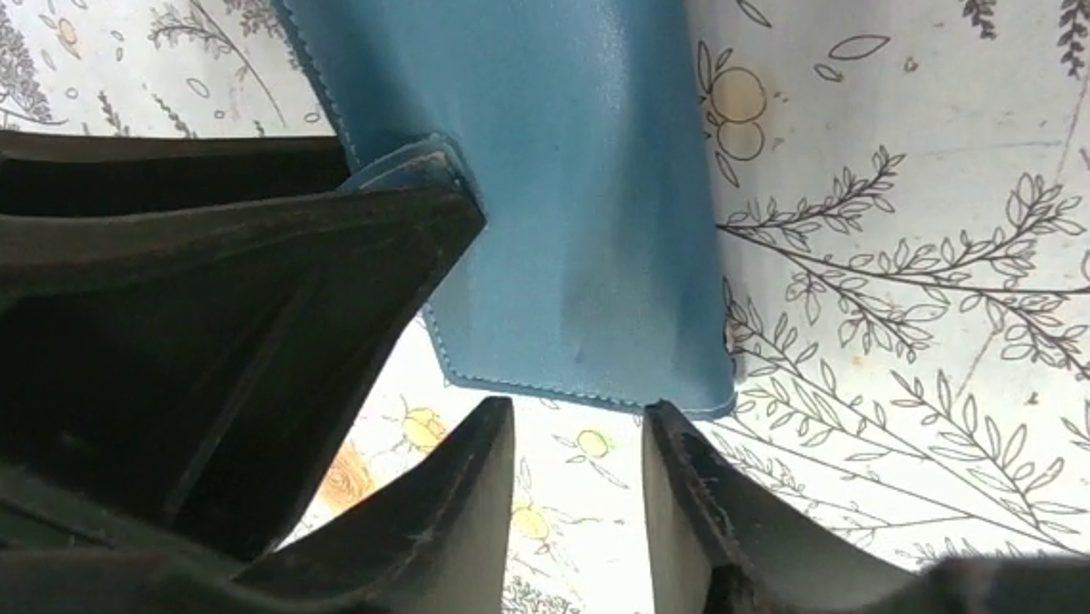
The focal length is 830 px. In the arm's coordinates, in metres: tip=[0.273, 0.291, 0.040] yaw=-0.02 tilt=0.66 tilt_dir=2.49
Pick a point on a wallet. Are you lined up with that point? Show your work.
Wallet: pixel (480, 4)
Spot straight below the gripper: (635, 363)
Error right in the image ≈ -0.026 m
Error up in the image ≈ 0.066 m
Image right, in the arm's axes = (cos(yaw), sin(yaw)) = (cos(-0.02), sin(-0.02)) = (1.000, -0.020)
Image up, in the arm's axes = (-sin(yaw), cos(yaw)) = (0.020, 1.000)
Move = error right × image right + error up × image up = -0.026 × (1.000, -0.020) + 0.066 × (0.020, 1.000) = (-0.025, 0.067) m
New position = tip + move = (0.273, 0.291) + (-0.025, 0.067) = (0.248, 0.358) m
Distance to move = √((-0.025)² + 0.067²) = 0.072 m
Lined up (within 0.02 m)? 0.072 ≥ 0.02, so no
